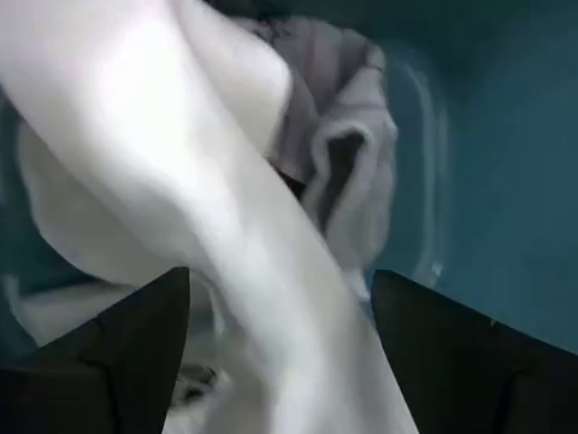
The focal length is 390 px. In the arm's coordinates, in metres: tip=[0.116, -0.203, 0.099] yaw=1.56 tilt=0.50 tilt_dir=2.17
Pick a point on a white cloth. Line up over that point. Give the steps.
White cloth: pixel (218, 205)
Where the gripper would land: (279, 288)
Gap right in the picture ≈ -0.018 m
Gap up in the picture ≈ 0.023 m
Picture right, in the arm's axes = (cos(yaw), sin(yaw)) = (cos(1.56), sin(1.56)) = (0.011, 1.000)
Picture up, in the arm's axes = (-sin(yaw), cos(yaw)) = (-1.000, 0.011)
Move = gap right * picture right + gap up * picture up = -0.018 * (0.011, 1.000) + 0.023 * (-1.000, 0.011) = (-0.023, -0.018) m
New position = tip + move = (0.116, -0.203) + (-0.023, -0.018) = (0.093, -0.221) m
Length of the move = sqrt((-0.023)^2 + (-0.018)^2) = 0.029 m
Lined up before moving (within 0.02 m)? 0.029 >= 0.02, so no
